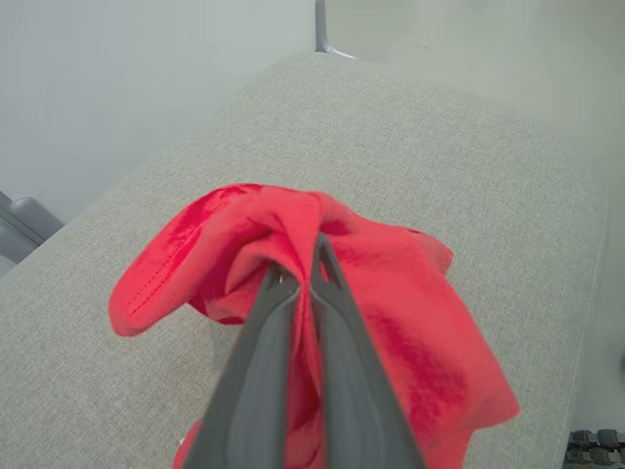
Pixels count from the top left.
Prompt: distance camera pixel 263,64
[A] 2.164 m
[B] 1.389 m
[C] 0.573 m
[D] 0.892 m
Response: D

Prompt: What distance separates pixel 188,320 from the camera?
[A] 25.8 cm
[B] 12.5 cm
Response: A

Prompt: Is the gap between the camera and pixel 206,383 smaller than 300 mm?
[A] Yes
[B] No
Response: A

